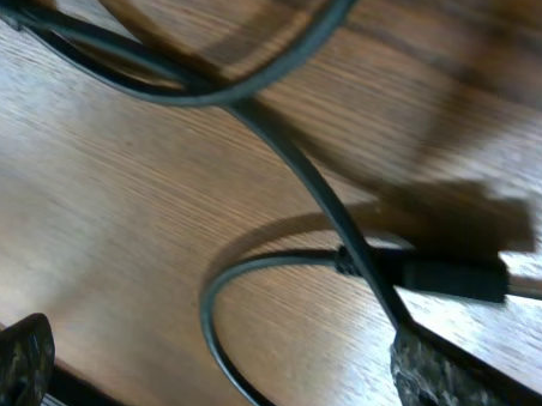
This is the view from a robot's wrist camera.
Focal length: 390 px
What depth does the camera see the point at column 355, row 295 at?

It's 143 millimeters away.

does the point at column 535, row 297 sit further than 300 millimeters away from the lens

no

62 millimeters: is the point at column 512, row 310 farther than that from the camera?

yes

